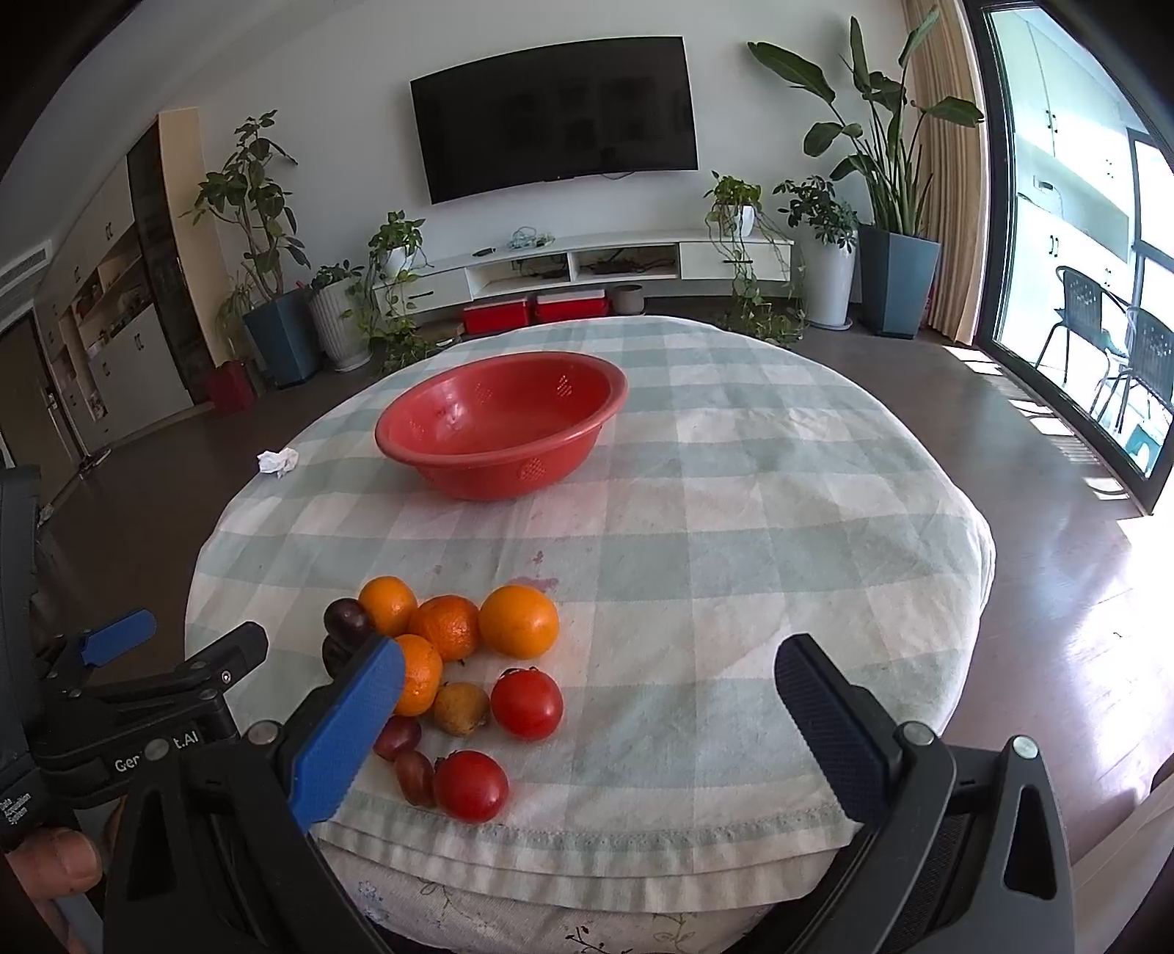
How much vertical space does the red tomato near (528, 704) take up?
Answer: 2.5 cm.
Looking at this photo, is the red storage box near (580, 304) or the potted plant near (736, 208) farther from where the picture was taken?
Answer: The red storage box.
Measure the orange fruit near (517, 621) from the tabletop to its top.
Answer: 3.1 cm.
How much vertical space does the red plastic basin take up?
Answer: 6.2 cm.
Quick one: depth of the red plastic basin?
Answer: 40.6 cm.
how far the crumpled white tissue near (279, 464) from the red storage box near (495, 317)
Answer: 197.3 cm.
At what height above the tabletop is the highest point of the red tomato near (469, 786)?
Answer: 2.7 cm.
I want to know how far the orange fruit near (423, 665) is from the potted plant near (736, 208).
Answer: 205.7 cm.
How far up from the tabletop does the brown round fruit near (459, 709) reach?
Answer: 2.0 cm.
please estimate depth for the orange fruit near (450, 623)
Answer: 21.2 cm.
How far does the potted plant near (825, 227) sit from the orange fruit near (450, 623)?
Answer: 217.9 cm.
